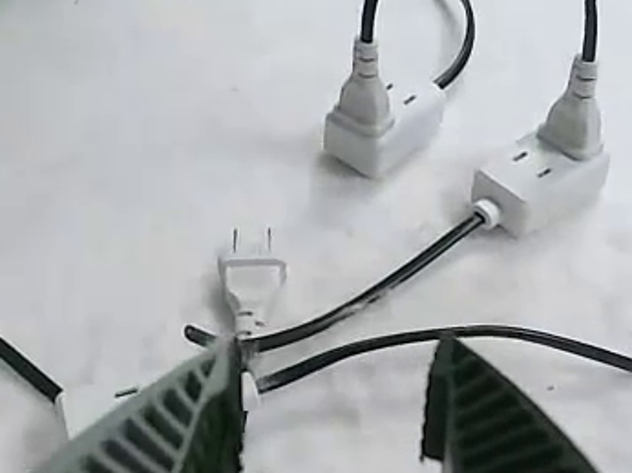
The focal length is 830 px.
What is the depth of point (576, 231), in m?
0.272
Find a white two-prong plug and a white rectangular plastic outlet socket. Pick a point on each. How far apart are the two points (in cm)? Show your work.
White two-prong plug: pixel (380, 123), depth: about 27.9 cm
White rectangular plastic outlet socket: pixel (534, 183), depth: about 27.0 cm
Difference across the image: about 5.3 cm
Depth difference = 27.9 - 27.0 = 0.9 cm
Distance = sqrt(difference across the image^2 + depth difference^2) = sqrt(5.3^2 + 0.9^2) = 5.4 cm
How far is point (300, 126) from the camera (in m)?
0.301
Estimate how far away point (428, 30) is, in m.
0.334
